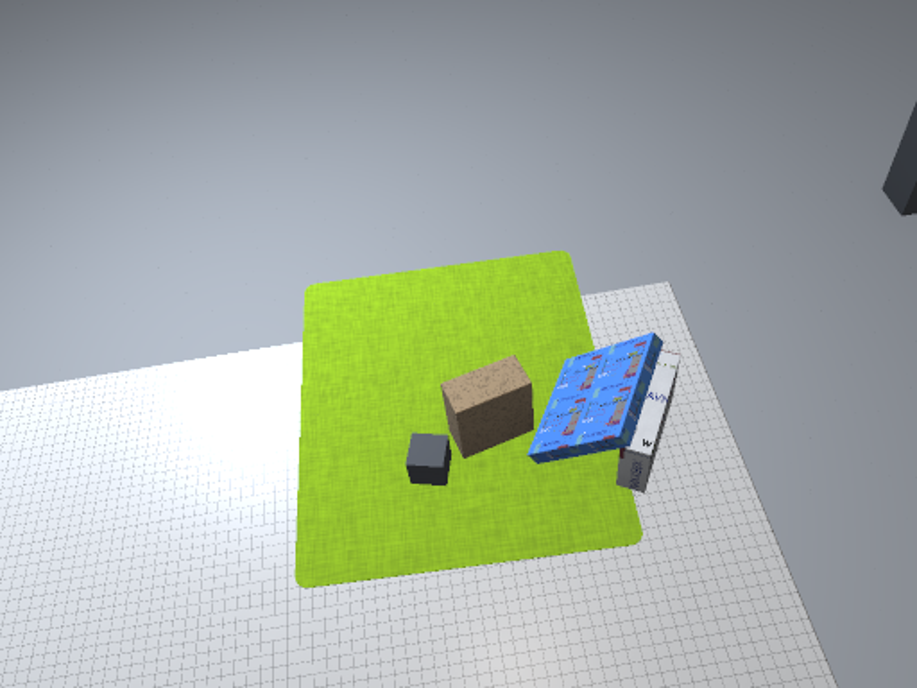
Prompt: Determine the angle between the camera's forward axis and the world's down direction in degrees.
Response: 40°

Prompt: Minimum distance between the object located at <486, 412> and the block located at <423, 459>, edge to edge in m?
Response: 0.01m

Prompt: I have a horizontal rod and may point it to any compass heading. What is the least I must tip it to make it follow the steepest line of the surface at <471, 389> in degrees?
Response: 0°

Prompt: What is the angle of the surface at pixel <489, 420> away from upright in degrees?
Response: 0°

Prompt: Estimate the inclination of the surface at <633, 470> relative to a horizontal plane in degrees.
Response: 90°

